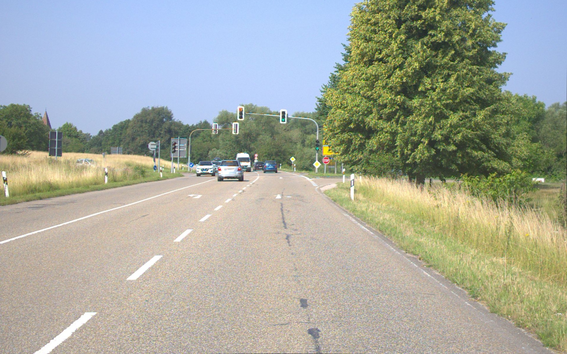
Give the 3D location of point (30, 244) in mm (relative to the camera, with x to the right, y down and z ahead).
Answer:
(-4295, 1215, 17306)

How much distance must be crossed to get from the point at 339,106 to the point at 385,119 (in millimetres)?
7845

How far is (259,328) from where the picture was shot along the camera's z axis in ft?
29.7

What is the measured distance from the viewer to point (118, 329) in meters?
8.92

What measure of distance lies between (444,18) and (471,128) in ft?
19.5

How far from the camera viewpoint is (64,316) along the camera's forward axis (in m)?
9.62

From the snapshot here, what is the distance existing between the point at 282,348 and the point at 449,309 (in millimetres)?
2948

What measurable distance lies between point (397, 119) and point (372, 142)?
205cm

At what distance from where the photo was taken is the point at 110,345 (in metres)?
8.17

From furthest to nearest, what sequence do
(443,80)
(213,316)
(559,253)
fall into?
(443,80) > (559,253) > (213,316)

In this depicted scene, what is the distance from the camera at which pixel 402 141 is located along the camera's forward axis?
165ft

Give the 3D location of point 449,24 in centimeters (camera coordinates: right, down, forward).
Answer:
(843, -742, 5087)

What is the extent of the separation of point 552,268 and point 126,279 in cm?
690

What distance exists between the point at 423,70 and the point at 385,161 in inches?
191

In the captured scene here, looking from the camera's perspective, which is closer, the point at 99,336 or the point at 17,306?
the point at 99,336

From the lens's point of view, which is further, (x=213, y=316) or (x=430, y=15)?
(x=430, y=15)

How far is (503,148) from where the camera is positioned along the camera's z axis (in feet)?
172

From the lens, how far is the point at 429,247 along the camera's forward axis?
16557 mm

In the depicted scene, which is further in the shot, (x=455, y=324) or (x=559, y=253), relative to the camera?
(x=559, y=253)

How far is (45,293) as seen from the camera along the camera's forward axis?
11.1 metres

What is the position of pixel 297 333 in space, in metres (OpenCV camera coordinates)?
(0.14, 1.39, 8.82)

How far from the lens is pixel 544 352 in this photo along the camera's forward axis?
328 inches

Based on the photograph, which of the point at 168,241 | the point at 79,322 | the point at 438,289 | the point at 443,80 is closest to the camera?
the point at 79,322
